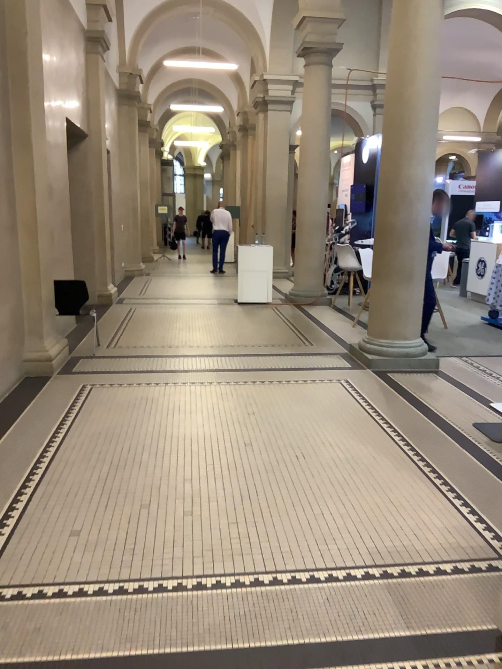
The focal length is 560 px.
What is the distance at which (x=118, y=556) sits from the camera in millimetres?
2484

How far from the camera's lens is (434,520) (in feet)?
9.27

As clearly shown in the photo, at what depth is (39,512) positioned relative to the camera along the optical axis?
2832 millimetres

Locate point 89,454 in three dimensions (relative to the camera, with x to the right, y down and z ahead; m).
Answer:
(-1.00, 0.80, 3.49)

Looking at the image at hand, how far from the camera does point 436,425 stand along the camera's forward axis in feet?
13.4

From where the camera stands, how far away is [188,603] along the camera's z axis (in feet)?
7.23

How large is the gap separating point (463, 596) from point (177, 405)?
264cm

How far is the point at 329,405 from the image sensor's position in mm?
4492

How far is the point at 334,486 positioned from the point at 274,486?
34 centimetres

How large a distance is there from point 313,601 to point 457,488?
130cm

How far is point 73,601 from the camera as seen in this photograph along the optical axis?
2.20m

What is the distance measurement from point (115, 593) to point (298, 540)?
86 cm

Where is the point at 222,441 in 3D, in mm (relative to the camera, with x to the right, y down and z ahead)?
(-185, 764, 3734)

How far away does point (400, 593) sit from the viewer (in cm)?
228

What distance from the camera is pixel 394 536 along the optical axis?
8.81 ft

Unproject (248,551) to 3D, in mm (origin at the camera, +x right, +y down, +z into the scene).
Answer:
(-7, 1018, 2541)
